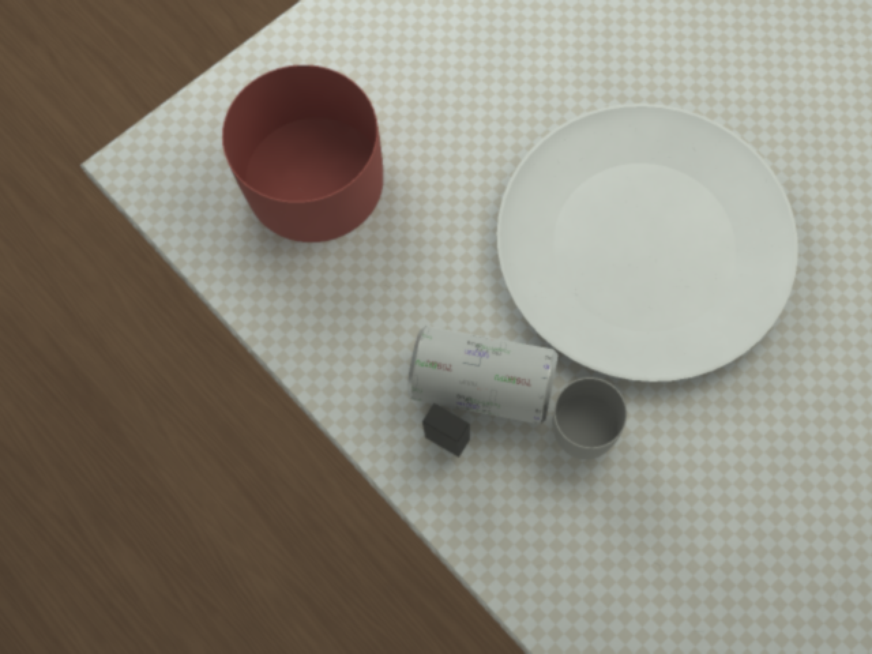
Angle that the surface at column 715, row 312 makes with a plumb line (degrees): 73 deg
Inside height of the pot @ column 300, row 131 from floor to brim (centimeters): 9.1 centimeters
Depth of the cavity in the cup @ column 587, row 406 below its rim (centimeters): 4.8 centimeters
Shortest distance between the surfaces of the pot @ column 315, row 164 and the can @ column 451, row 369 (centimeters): 12.9 centimeters
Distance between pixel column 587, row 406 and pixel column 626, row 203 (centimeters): 20.5 centimeters
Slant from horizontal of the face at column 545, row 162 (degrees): 24 deg
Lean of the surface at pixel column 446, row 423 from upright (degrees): 90 deg
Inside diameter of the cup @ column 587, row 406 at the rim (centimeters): 6.0 centimeters
